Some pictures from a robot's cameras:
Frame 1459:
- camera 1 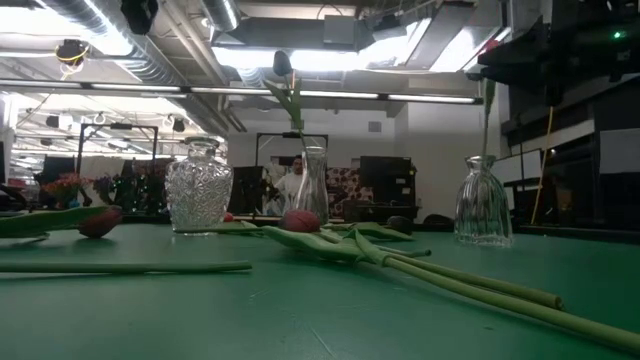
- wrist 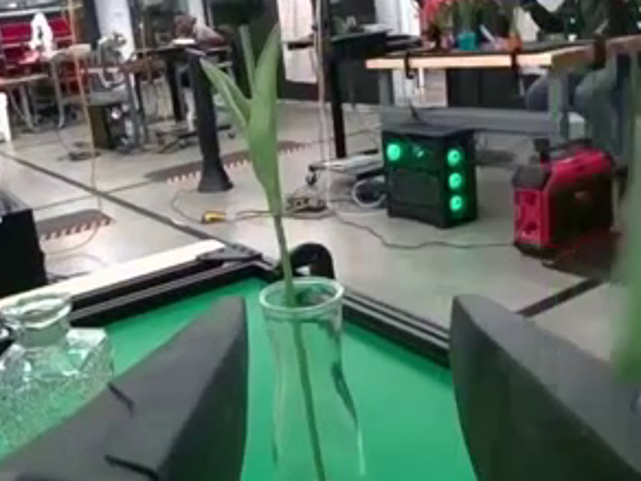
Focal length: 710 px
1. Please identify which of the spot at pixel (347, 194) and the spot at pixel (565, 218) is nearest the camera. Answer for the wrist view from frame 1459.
The spot at pixel (565, 218).
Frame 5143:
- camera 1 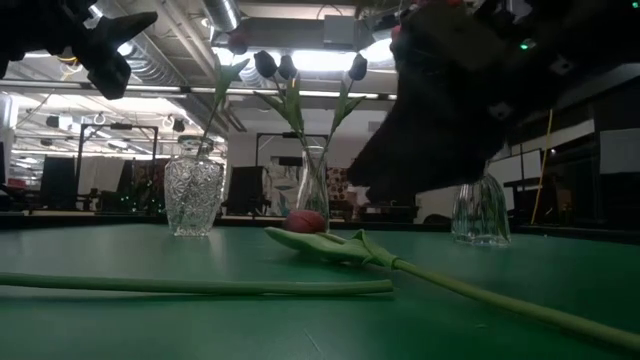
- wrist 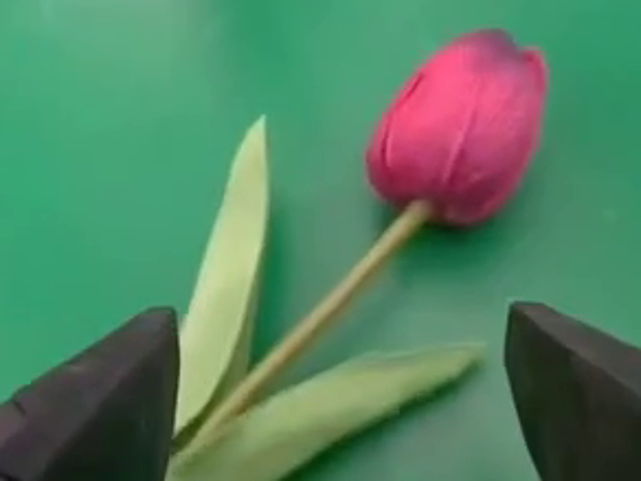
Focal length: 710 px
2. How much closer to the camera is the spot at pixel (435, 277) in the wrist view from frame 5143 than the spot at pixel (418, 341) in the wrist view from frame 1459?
1.5ft.
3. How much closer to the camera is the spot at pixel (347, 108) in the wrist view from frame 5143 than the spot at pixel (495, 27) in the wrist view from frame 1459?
11.2ft.
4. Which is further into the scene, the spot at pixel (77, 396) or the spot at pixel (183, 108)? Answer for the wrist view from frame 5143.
The spot at pixel (183, 108).
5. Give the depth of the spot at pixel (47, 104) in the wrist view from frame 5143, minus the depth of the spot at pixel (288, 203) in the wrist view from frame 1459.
-12.9ft.
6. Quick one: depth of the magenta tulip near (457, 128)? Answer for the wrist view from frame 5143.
~0.5ft.
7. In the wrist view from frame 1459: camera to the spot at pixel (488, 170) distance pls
~13.2ft.
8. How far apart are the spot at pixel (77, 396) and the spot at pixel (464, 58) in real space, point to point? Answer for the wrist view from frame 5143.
~0.4ft.
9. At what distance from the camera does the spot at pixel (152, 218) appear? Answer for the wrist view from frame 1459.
~13.6ft.
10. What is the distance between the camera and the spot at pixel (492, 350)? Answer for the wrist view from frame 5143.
~0.5ft.
